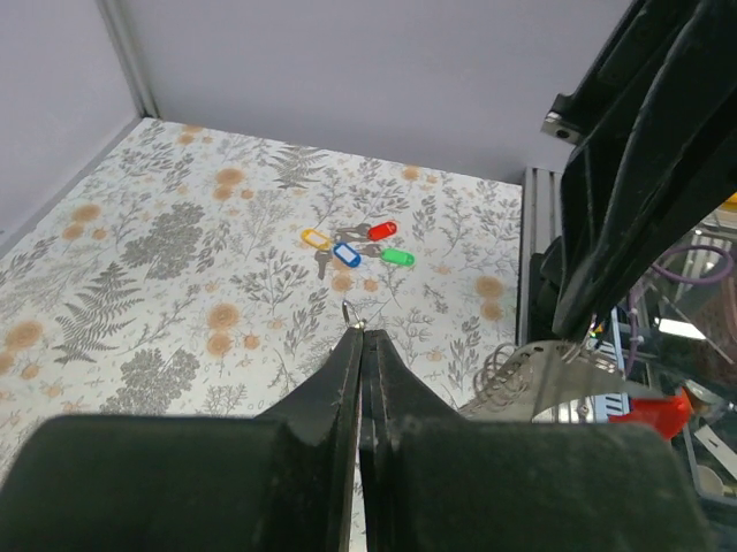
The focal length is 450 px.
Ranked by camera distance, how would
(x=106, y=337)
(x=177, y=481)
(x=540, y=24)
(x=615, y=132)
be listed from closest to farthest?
(x=177, y=481), (x=615, y=132), (x=106, y=337), (x=540, y=24)

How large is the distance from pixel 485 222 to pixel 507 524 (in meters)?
0.705

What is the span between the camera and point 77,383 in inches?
19.96

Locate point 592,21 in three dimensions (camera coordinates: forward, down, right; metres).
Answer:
(0.610, -0.360, 0.305)

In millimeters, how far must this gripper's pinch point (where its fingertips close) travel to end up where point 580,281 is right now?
89

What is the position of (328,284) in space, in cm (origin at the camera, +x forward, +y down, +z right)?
(61.2, 0.4, -5.8)

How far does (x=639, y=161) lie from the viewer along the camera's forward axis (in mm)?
148

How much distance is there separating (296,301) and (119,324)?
0.729ft

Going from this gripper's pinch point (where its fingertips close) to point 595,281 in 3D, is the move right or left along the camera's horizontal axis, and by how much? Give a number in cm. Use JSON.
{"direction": "right", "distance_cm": 8.8}

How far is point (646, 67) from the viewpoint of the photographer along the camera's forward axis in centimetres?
14.9

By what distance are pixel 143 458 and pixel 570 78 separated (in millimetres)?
783

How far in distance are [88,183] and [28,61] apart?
180mm

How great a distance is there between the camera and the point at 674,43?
0.434ft

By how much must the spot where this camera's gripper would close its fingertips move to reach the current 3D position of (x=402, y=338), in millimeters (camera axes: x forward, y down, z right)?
(415, 53, 43)

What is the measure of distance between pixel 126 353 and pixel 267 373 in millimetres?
174

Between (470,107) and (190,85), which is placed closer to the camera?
(470,107)

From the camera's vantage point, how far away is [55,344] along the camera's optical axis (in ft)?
1.760

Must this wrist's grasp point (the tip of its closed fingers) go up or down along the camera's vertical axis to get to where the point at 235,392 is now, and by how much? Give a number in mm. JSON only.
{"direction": "down", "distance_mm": 108}

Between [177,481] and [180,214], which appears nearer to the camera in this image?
[177,481]

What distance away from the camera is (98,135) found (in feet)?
2.578

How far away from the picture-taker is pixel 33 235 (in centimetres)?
64.6

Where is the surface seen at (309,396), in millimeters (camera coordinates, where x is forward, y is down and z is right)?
(87, 22, -12)

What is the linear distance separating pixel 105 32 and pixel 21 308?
19.49 inches

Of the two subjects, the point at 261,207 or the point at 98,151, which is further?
the point at 98,151

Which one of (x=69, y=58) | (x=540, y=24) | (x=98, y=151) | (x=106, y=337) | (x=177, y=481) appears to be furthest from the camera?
(x=98, y=151)

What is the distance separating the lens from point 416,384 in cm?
9.4

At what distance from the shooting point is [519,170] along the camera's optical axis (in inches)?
31.88
